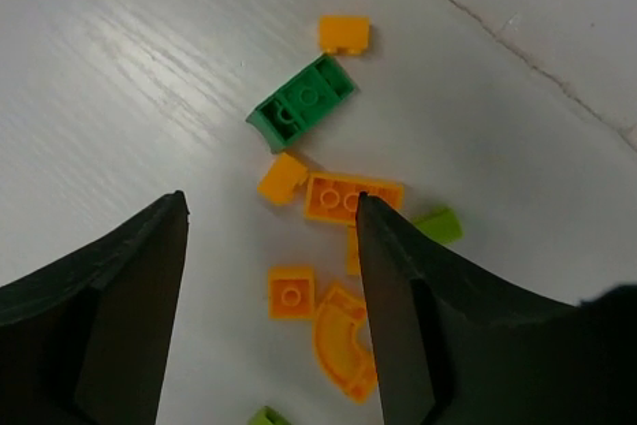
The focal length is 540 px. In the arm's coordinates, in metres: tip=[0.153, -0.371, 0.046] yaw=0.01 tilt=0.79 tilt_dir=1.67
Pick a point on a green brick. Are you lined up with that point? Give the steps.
Green brick: at (440, 224)
Where the gripper would land, going straight down: (282, 191)
Gap right in the image ≈ 0.054 m
Gap up in the image ≈ -0.013 m
Image right, in the arm's axes = (cos(yaw), sin(yaw)) = (cos(0.01), sin(0.01)) = (1.000, 0.010)
Image up, in the arm's axes = (-sin(yaw), cos(yaw)) = (-0.010, 1.000)
Move = gap right × image right + gap up × image up = 0.054 × (1.000, 0.010) + (-0.013) × (-0.010, 1.000) = (0.054, -0.012) m
Target = tip + move = (0.153, -0.371) + (0.054, -0.012) = (0.207, -0.383) m
Distance to move = √(0.054² + (-0.012)²) = 0.055 m
Lined up (within 0.02 m)? 0.055 ≥ 0.02, so no
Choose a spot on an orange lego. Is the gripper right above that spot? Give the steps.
Orange lego: at (334, 194)
Where the gripper would land, going straight down: (282, 191)
Gap right in the image ≈ 0.017 m
Gap up in the image ≈ -0.002 m
Image right, in the arm's axes = (cos(yaw), sin(yaw)) = (cos(0.01), sin(0.01)) = (1.000, 0.010)
Image up, in the arm's axes = (-sin(yaw), cos(yaw)) = (-0.010, 1.000)
Move = gap right × image right + gap up × image up = 0.017 × (1.000, 0.010) + (-0.002) × (-0.010, 1.000) = (0.017, -0.002) m
Target = tip + move = (0.153, -0.371) + (0.017, -0.002) = (0.170, -0.373) m
Distance to move = √(0.017² + (-0.002)²) = 0.017 m
Lined up (within 0.02 m)? 0.017 < 0.02, so yes
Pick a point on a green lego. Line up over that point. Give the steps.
Green lego: at (321, 85)
Where the gripper would land, going straight down: (282, 191)
Gap right in the image ≈ 0.013 m
Gap up in the image ≈ 0.035 m
Image right, in the arm's axes = (cos(yaw), sin(yaw)) = (cos(0.01), sin(0.01)) = (1.000, 0.010)
Image up, in the arm's axes = (-sin(yaw), cos(yaw)) = (-0.010, 1.000)
Move = gap right × image right + gap up × image up = 0.013 × (1.000, 0.010) + 0.035 × (-0.010, 1.000) = (0.013, 0.035) m
Target = tip + move = (0.153, -0.371) + (0.013, 0.035) = (0.166, -0.336) m
Distance to move = √(0.013² + 0.035²) = 0.037 m
Lined up before the move (within 0.02 m)? 0.037 ≥ 0.02, so no
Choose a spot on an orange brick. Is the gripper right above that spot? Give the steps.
Orange brick: at (291, 283)
Where the gripper would land, going straight down: (282, 191)
Gap right in the image ≈ 0.003 m
Gap up in the image ≈ -0.034 m
Image right, in the arm's axes = (cos(yaw), sin(yaw)) = (cos(0.01), sin(0.01)) = (1.000, 0.010)
Image up, in the arm's axes = (-sin(yaw), cos(yaw)) = (-0.010, 1.000)
Move = gap right × image right + gap up × image up = 0.003 × (1.000, 0.010) + (-0.034) × (-0.010, 1.000) = (0.003, -0.034) m
Target = tip + move = (0.153, -0.371) + (0.003, -0.034) = (0.156, -0.405) m
Distance to move = √(0.003² + (-0.034)²) = 0.034 m
Lined up (within 0.02 m)? 0.034 ≥ 0.02, so no
